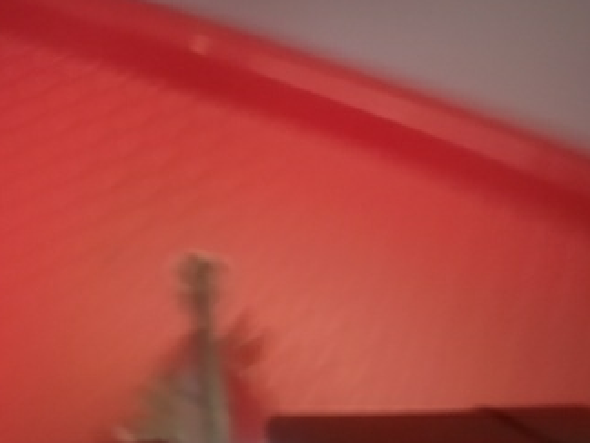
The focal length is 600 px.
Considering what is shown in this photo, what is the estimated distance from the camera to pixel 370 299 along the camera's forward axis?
173 mm

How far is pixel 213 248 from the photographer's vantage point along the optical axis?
0.568 ft

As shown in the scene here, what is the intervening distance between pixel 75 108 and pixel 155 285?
0.198 feet

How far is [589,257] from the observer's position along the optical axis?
183 millimetres

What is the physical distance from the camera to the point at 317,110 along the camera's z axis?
0.18 m

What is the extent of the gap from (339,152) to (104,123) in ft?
0.23

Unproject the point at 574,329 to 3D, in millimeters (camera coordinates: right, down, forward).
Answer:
(80, 31, 176)

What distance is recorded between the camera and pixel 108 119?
18.1 cm

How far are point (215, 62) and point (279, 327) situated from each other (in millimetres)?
79

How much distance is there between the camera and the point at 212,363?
0.16m

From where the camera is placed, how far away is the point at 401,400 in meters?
0.17

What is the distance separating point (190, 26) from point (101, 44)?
2.8 centimetres

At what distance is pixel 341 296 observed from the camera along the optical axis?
0.17 m

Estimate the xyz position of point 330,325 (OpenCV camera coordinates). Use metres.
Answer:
(0.010, 0.029, 0.170)

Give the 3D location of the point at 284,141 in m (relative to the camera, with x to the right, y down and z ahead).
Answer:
(-0.003, -0.024, 0.184)

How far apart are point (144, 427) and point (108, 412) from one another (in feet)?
0.04

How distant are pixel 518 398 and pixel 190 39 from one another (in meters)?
0.14

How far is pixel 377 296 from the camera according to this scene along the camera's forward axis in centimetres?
17.4
